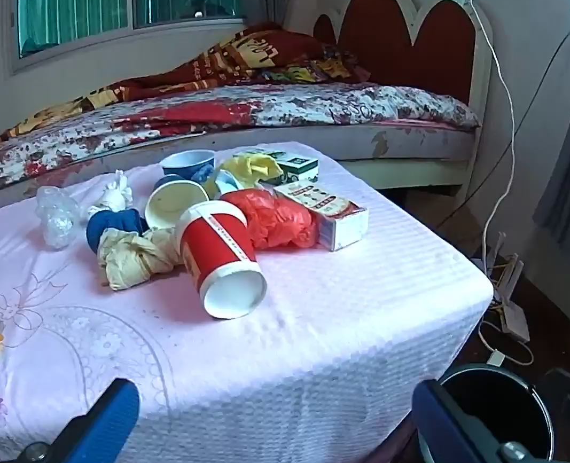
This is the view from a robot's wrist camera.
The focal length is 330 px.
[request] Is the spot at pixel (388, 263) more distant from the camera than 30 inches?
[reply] No.
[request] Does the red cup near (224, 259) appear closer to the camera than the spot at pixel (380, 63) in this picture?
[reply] Yes.
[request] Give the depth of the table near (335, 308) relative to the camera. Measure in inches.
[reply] ~10.2 inches.
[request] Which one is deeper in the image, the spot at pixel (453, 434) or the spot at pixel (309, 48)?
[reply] The spot at pixel (309, 48).
